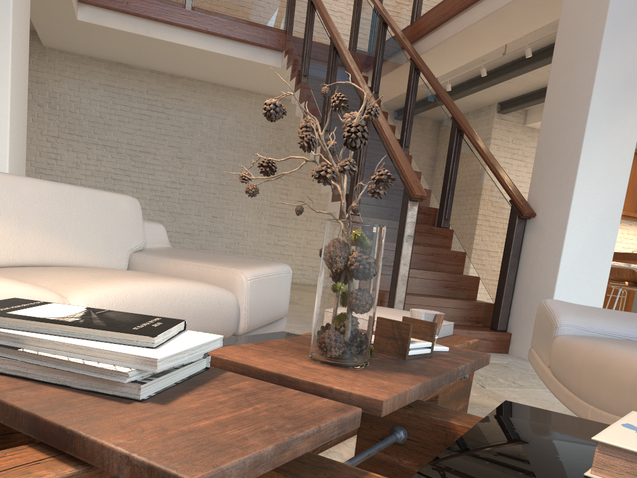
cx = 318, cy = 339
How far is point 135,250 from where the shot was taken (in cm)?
260

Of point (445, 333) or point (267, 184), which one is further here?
point (267, 184)

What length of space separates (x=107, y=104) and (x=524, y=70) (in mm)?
5596

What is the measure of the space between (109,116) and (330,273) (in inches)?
316

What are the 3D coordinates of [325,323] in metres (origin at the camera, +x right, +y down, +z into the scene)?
(0.01, -0.03, 1.03)

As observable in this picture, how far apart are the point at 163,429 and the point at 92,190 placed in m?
2.16

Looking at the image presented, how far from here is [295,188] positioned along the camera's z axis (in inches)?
349

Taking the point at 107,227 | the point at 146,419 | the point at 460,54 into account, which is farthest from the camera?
the point at 460,54

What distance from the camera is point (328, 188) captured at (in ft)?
16.8

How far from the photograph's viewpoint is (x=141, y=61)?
7537mm

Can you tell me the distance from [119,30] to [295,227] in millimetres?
3705

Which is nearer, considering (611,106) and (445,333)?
(445,333)

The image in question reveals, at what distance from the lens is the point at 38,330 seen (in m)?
0.77

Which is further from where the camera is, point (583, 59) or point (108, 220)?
point (583, 59)

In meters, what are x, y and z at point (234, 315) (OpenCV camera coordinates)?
(-0.34, -0.10, 2.21)

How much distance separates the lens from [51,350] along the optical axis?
28.9 inches

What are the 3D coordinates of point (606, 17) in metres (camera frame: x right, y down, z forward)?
(1.81, -2.02, 3.40)

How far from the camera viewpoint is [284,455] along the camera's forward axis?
0.62 m

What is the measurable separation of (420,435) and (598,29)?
11.7ft

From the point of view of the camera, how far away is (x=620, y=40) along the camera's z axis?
346 centimetres

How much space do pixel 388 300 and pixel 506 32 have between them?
329cm

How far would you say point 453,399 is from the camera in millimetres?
1802

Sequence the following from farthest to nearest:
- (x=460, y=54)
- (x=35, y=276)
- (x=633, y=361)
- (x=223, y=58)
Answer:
(x=223, y=58)
(x=460, y=54)
(x=35, y=276)
(x=633, y=361)
